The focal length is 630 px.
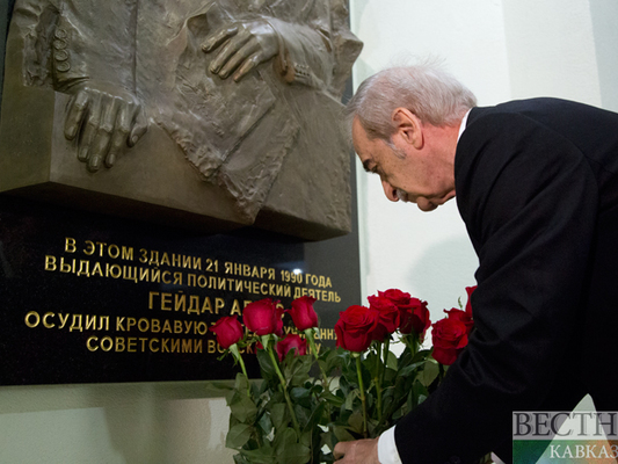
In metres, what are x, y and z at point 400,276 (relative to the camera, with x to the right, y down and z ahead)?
(0.41, 0.20, 2.79)

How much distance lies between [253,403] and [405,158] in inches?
23.9

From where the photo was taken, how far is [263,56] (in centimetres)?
194

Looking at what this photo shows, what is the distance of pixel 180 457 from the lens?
5.85 feet

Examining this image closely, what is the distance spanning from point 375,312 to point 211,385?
1.57 feet

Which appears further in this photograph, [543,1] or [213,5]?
[543,1]

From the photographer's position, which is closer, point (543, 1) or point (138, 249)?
point (138, 249)

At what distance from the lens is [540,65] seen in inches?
108

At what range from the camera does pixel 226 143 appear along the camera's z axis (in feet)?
6.05

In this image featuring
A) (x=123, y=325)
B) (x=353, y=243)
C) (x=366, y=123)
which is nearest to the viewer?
(x=366, y=123)

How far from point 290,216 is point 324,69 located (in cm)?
59

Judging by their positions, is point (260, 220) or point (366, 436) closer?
point (366, 436)

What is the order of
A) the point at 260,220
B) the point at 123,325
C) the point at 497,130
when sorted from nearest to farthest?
1. the point at 497,130
2. the point at 123,325
3. the point at 260,220

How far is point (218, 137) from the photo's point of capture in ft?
5.99

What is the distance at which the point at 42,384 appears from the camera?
58.3 inches

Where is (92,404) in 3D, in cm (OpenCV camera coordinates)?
(-56, 44, 164)

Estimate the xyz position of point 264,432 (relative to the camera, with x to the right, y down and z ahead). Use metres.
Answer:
(-0.09, 0.42, 1.33)

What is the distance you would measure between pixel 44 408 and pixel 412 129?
110cm

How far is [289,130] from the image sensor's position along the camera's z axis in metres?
2.07

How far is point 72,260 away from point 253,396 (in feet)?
1.92

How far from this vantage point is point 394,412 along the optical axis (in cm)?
128

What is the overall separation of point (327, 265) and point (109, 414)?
39.0 inches

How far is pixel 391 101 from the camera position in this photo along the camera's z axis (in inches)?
50.7
